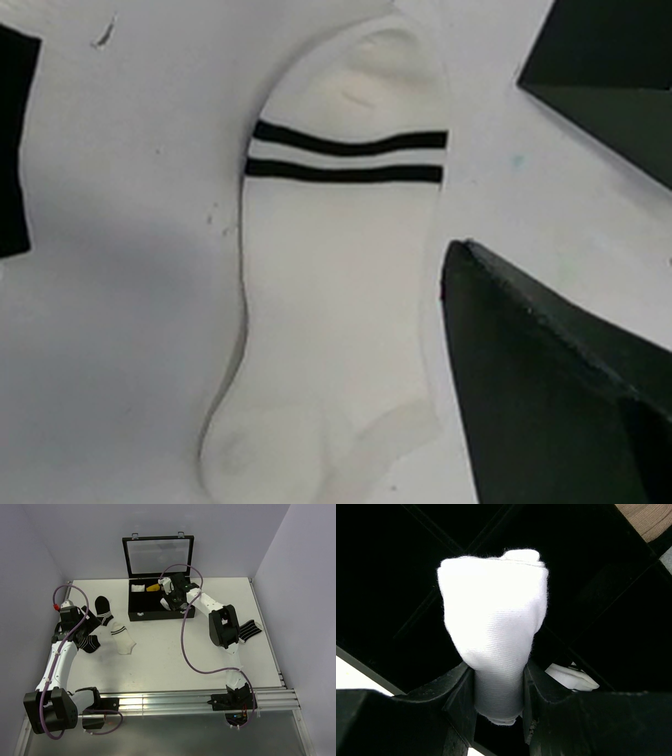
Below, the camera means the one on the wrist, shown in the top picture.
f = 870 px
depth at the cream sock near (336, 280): 13 inches
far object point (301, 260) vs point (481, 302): point (301, 260)
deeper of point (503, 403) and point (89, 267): point (89, 267)
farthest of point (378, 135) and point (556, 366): point (378, 135)
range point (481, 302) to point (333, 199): 7 inches
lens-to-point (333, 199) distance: 12 inches
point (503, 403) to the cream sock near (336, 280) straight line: 8 inches
